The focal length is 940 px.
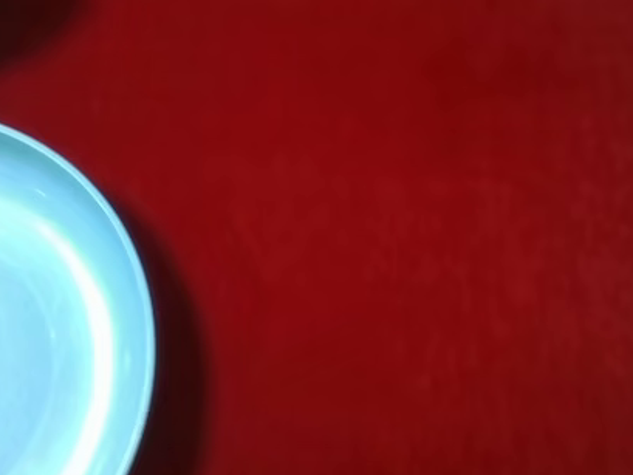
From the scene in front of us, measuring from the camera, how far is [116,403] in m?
0.369

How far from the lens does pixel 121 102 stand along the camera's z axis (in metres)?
0.421

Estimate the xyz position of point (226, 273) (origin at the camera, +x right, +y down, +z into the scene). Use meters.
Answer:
(-0.038, 0.015, 0.402)

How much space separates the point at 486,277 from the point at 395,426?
76mm

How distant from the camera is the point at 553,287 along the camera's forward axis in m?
0.414

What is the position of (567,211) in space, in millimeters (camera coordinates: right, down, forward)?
(111, -12, 425)

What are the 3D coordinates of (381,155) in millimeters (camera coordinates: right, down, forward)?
(29, -37, 425)

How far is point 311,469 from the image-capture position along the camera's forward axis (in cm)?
38.3

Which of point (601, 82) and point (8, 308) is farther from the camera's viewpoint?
point (601, 82)

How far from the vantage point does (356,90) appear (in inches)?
17.05

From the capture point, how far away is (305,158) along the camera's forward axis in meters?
0.421

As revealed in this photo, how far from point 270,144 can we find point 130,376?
121 mm

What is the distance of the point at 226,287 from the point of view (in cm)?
40.1

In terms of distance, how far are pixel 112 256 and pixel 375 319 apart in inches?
4.46

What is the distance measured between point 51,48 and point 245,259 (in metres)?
0.134

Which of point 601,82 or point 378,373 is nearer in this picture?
point 378,373

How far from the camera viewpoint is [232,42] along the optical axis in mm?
434

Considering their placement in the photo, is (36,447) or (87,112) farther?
(87,112)

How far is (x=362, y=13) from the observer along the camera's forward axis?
1.461 ft

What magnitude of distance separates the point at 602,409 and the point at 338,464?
0.368ft

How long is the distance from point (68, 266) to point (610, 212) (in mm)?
237
